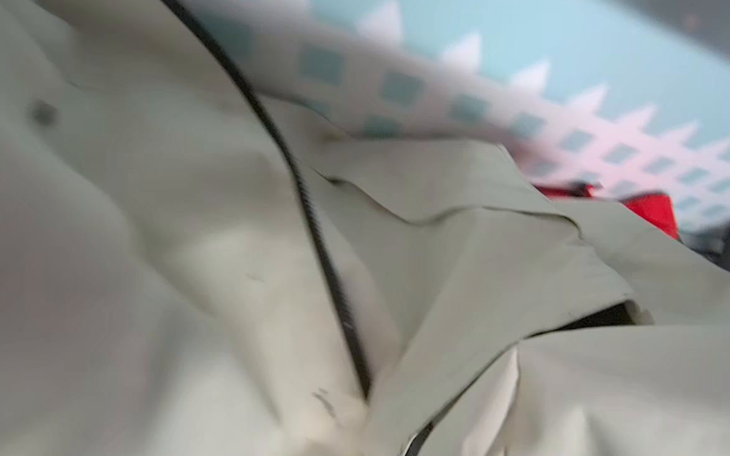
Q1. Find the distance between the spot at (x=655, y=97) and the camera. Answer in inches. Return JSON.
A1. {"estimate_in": 12.6}

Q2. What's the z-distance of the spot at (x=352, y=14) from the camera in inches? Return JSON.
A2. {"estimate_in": 10.7}

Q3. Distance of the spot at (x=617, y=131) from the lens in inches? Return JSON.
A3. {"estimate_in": 14.2}

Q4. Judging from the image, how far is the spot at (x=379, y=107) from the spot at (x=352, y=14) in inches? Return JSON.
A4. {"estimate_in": 3.3}

